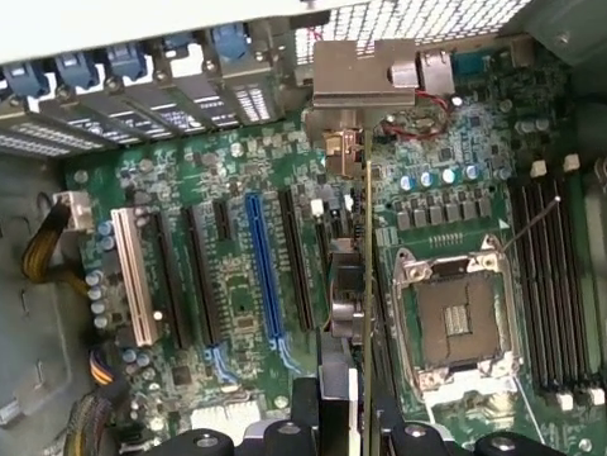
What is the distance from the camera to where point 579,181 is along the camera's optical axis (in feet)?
1.028

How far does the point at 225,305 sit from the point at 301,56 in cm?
15.7

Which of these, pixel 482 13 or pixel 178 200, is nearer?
pixel 482 13

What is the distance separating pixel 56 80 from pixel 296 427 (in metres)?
0.172

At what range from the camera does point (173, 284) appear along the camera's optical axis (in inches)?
12.24

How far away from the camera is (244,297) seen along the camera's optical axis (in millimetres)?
317

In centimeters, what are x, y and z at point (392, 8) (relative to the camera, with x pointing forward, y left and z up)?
(20.2, -3.5, 8.7)

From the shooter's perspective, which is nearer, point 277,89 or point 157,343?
point 277,89

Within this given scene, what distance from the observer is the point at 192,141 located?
316mm

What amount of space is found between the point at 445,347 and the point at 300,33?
207 mm

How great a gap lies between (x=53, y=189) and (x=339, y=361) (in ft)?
0.808

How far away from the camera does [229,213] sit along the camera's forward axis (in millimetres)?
315

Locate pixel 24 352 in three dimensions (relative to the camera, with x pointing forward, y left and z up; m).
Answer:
(0.252, 0.145, -0.065)

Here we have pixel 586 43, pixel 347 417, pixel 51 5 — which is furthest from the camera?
pixel 586 43

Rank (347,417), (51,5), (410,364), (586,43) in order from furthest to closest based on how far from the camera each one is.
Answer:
(410,364) → (586,43) → (51,5) → (347,417)

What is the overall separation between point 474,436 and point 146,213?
256 millimetres

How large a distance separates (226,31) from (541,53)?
0.215 m

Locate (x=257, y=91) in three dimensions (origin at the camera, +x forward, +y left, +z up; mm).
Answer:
(233, 21, 62)

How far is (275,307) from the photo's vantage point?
1.018ft

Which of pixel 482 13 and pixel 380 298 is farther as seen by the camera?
pixel 380 298

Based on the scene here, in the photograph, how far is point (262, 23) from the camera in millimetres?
201

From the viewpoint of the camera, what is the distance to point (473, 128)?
31.4 centimetres

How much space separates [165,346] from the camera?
317 millimetres
